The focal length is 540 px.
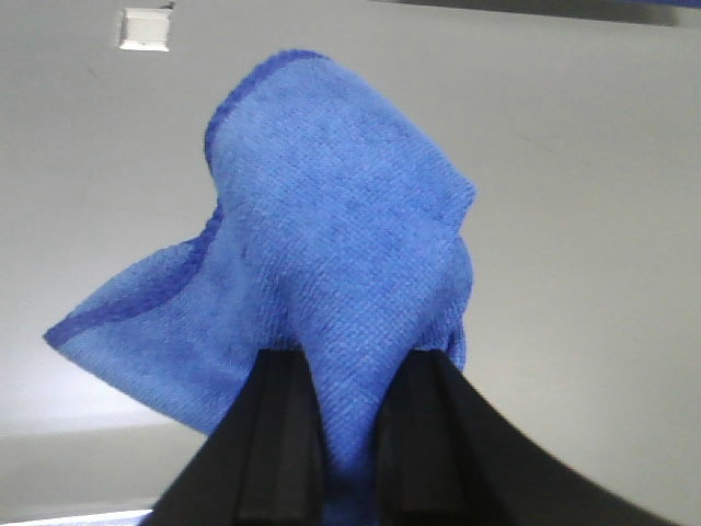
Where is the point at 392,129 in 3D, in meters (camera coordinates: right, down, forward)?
(0.010, -0.026, 0.125)

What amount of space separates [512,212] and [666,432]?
538 millimetres

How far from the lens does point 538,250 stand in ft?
3.975

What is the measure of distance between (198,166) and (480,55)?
792 millimetres

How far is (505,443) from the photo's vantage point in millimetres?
77

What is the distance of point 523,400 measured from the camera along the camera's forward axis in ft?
3.512

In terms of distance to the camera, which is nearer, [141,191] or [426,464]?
[426,464]

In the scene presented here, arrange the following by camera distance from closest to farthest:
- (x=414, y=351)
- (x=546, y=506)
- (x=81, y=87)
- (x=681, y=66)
(x=546, y=506)
(x=414, y=351)
(x=81, y=87)
(x=681, y=66)

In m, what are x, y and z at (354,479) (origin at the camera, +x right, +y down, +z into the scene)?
(0.001, 0.042, 0.098)

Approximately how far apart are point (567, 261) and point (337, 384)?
3.974ft

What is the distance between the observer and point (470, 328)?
1.118 m

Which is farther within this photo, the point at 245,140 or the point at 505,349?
the point at 505,349

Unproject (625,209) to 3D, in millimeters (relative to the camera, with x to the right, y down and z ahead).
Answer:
(648, -81, 1279)

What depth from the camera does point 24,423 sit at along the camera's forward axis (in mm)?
965

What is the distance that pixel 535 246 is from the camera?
1.215 metres

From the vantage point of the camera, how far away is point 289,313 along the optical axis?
0.356 ft

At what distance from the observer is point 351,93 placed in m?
0.127

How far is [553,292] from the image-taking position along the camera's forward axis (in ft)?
3.841

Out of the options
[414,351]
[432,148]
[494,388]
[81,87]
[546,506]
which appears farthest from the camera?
[81,87]

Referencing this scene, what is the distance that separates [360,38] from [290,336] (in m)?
1.430

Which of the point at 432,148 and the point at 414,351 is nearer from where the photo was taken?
the point at 414,351

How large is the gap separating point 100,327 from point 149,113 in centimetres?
123.6

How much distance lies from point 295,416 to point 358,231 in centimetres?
4.1
